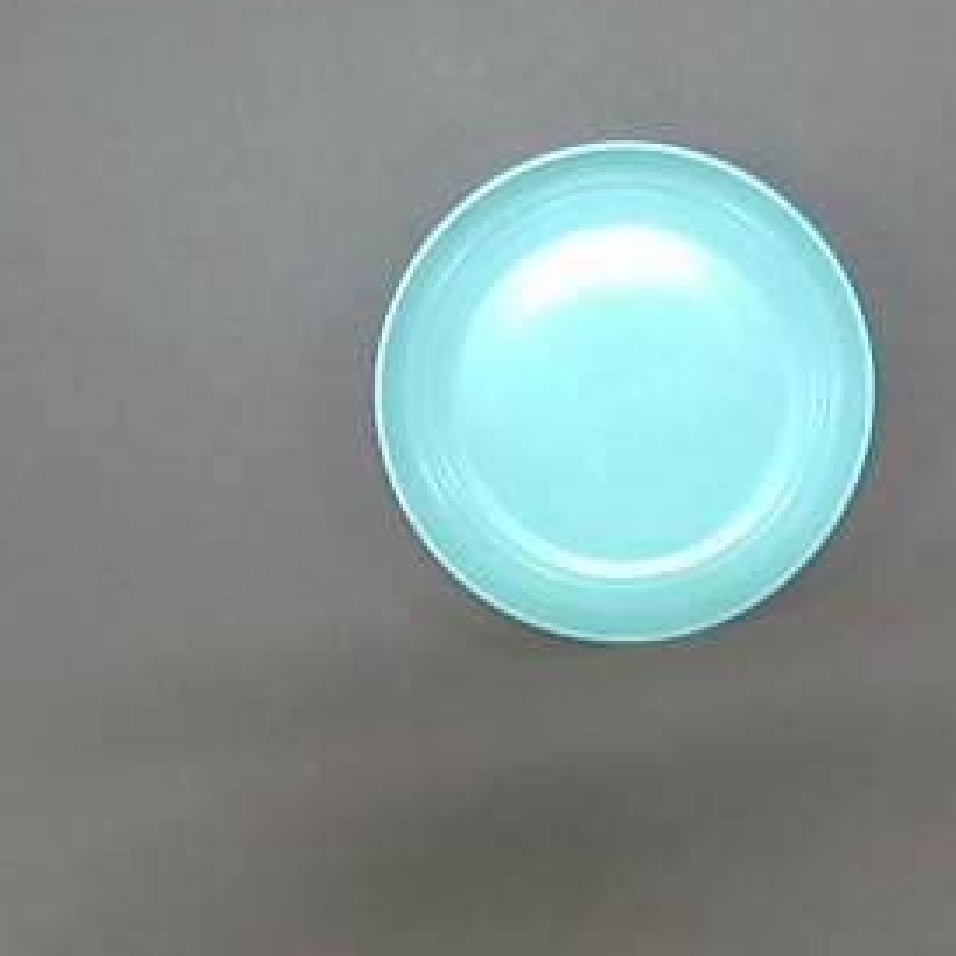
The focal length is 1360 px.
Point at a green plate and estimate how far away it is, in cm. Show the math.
Location: (628, 355)
Opposite edges: (625, 141), (625, 639)
Size in pixels = 639 - 141 = 498 px
Actual size ≈ 19.7 cm
Distance = focal length * actual size / size in pixels = 1360 * 19.7 / 498 = 53.8 cm
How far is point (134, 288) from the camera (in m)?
0.551
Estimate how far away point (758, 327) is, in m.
0.552
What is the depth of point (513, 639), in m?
0.575
